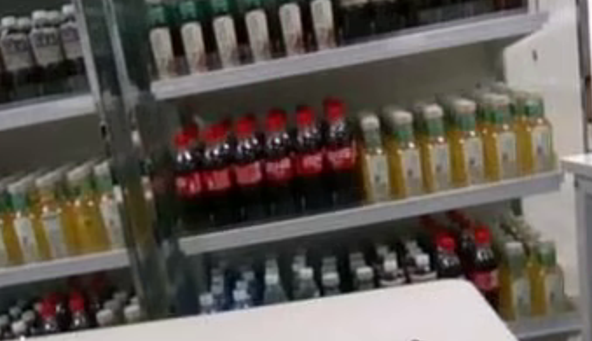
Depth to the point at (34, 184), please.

1.38 metres

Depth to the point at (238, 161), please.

1.33 metres

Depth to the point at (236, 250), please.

1.55 metres

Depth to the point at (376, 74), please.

1.61 metres

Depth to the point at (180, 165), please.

1.32 metres

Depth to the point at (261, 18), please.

1.32 metres

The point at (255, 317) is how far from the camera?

0.56 metres

